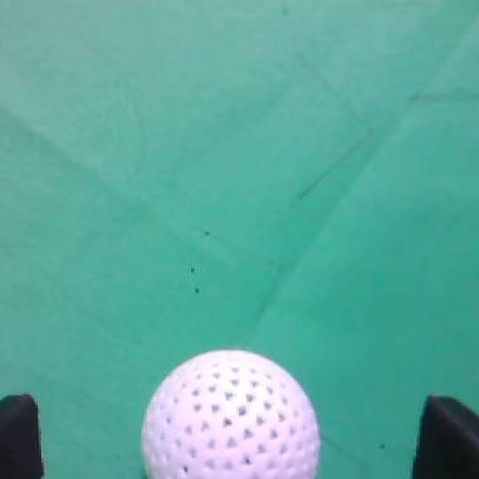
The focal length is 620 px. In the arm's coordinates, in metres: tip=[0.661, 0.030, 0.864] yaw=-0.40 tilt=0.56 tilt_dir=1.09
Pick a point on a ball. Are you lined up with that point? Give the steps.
Ball: pixel (233, 443)
Going straight down, the gripper lands at: (233, 443)
Gap right in the image ≈ 0.000 m
Gap up in the image ≈ 0.000 m
Image right, in the arm's axes = (cos(yaw), sin(yaw)) = (cos(-0.40), sin(-0.40)) = (0.921, -0.389)
Image up, in the arm's axes = (-sin(yaw), cos(yaw)) = (0.389, 0.921)
Move = gap right × image right + gap up × image up = 0.000 × (0.921, -0.389) + 0.000 × (0.389, 0.921) = (0.000, 0.000) m
Goal = tip + move = (0.661, 0.030) + (0.000, 0.000) = (0.661, 0.030) m
Length of the move = √(0.000² + 0.000²) = 0.000 m
Lined up (within 0.02 m)? 0.000 < 0.02, so yes
